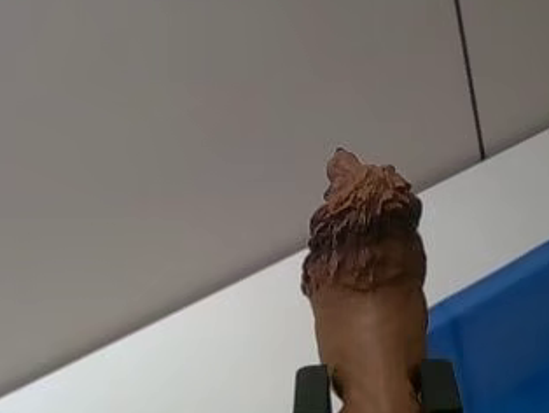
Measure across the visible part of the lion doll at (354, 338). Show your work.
Physical size: about 2.8 cm
Edge pixels: (317, 340), (425, 336)
Apparent size = sqrt((425 - 317)^2 + (340 - 336)^2) = 108 px
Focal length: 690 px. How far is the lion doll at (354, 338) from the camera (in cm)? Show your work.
Distance from the camera = focal length * physical size / apparent size = 690 * 2.8 / 108 = 17.9 cm
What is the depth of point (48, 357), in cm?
48.6
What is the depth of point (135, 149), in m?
0.48
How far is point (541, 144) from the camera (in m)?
0.62
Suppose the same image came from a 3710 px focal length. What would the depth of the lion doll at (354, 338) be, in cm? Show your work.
Distance from the camera = focal length * physical size / apparent size = 3710 * 2.8 / 108 = 96.2 cm
